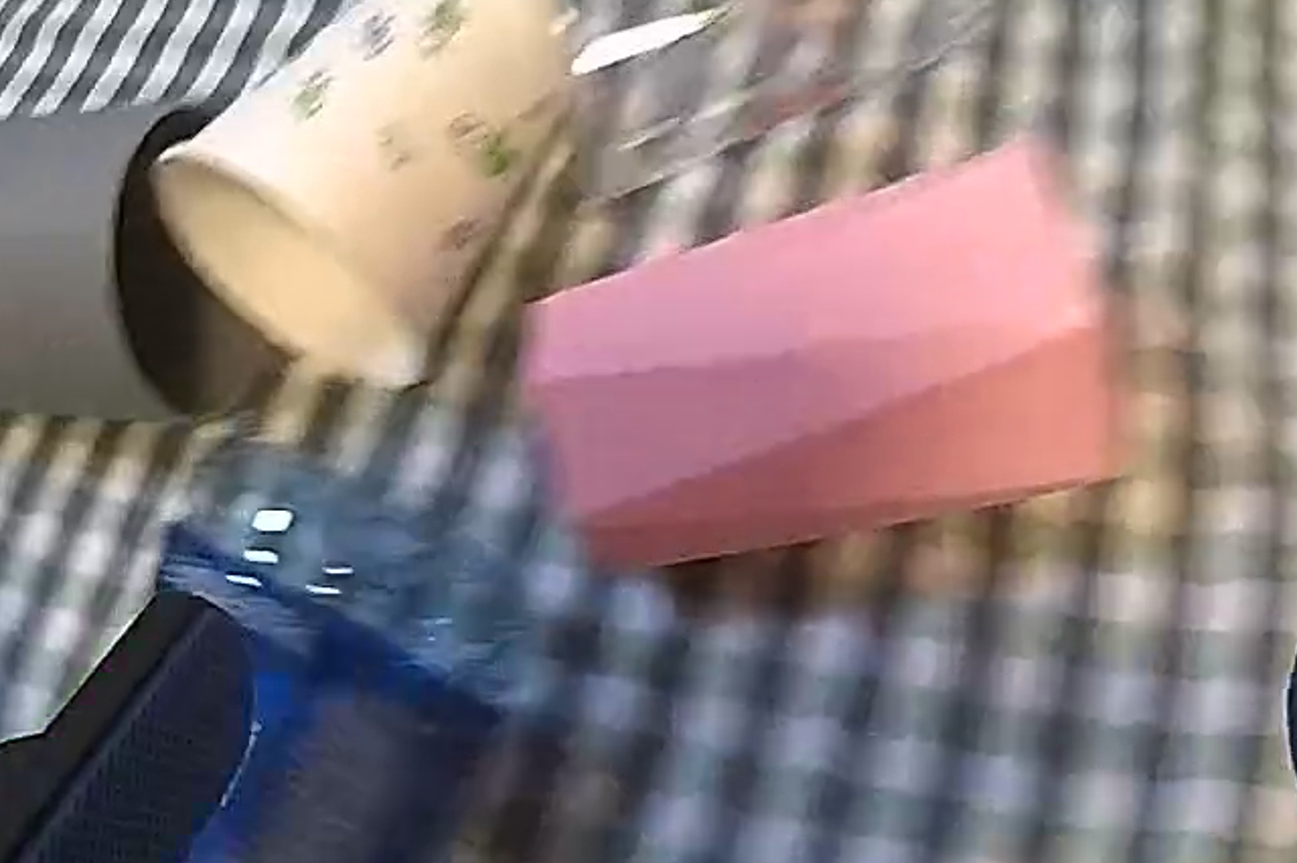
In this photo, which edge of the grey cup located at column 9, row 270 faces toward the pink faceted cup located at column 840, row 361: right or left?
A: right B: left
A
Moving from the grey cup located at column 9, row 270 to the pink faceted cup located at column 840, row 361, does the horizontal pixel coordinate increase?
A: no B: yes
B
